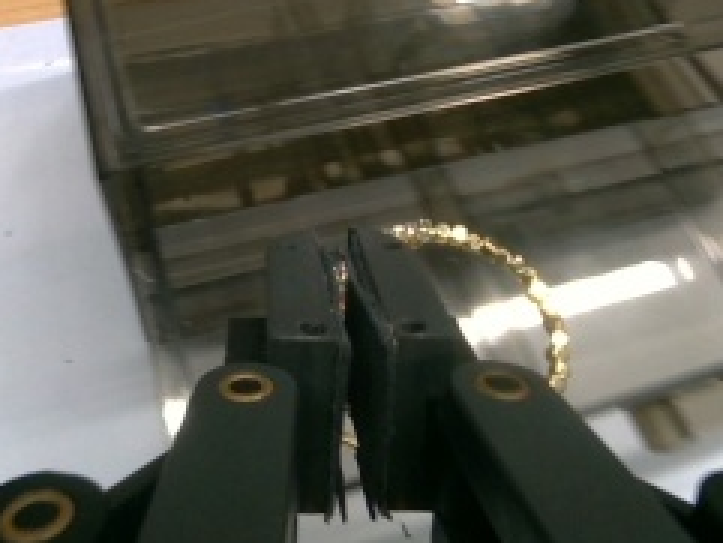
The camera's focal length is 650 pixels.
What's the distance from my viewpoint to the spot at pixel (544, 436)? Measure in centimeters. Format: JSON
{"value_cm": 6.7}

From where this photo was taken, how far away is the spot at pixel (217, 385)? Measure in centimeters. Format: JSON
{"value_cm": 7.0}

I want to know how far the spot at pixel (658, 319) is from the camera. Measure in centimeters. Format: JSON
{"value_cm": 26.4}

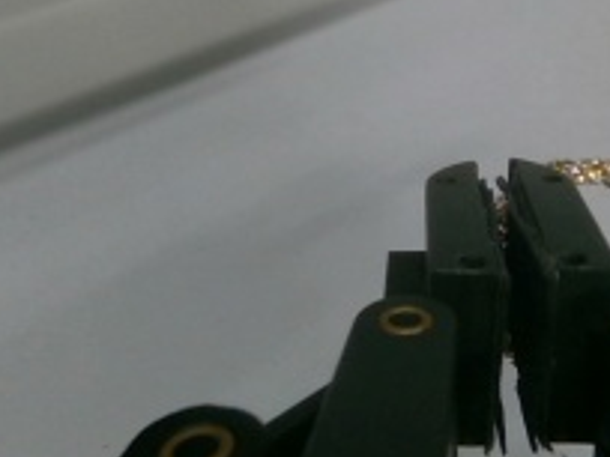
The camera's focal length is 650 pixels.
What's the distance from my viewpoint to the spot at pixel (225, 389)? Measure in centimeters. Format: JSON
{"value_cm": 14.8}

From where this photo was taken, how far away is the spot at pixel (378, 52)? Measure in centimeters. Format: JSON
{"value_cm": 18.9}

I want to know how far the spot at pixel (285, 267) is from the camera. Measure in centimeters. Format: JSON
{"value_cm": 16.0}

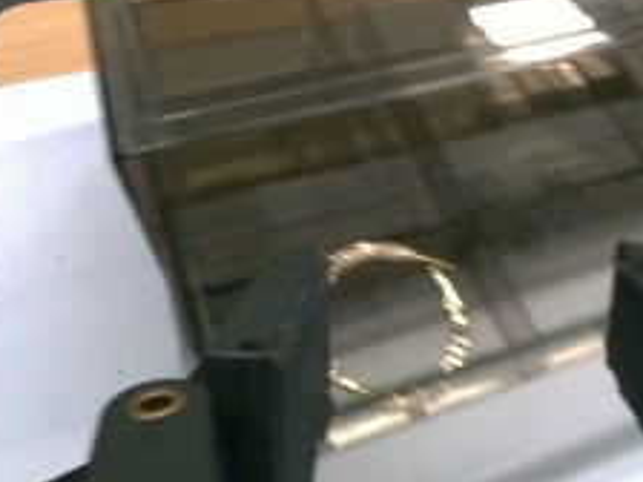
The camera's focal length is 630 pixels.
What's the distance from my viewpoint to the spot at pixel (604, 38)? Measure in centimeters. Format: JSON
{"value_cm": 17.8}

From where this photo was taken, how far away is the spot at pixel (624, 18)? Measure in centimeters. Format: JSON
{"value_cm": 18.7}

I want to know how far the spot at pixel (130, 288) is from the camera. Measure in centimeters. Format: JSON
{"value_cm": 25.4}

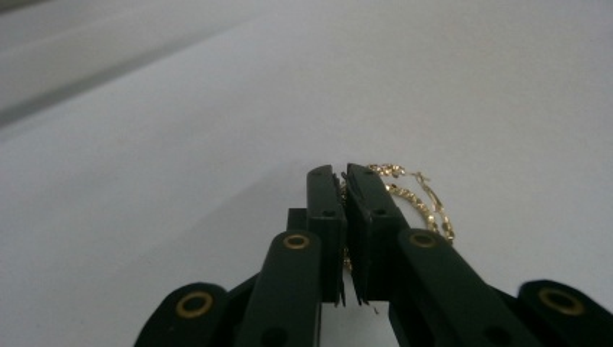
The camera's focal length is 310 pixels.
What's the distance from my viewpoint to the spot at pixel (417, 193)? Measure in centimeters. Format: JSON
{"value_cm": 13.4}

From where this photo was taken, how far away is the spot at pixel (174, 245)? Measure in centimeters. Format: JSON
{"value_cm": 11.3}

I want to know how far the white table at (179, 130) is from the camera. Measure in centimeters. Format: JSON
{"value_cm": 13.6}

